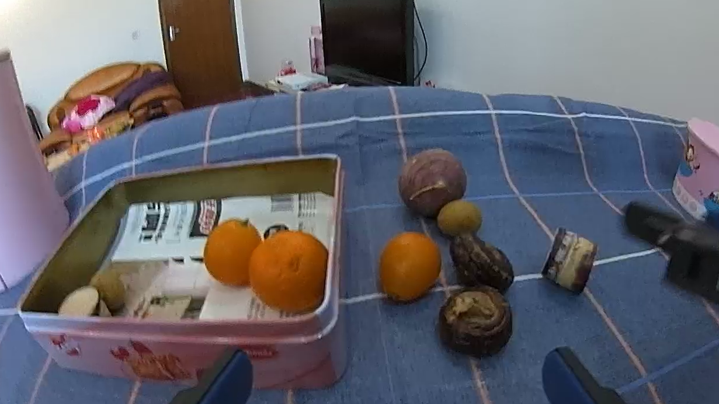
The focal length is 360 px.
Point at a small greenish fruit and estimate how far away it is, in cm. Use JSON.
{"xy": [459, 218], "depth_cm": 23.2}
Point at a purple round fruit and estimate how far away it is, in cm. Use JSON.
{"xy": [433, 181], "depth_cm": 23.4}
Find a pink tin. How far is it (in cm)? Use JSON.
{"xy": [184, 347], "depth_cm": 13.1}
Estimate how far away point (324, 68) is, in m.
1.961
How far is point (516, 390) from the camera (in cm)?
15.2
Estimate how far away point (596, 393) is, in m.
0.076
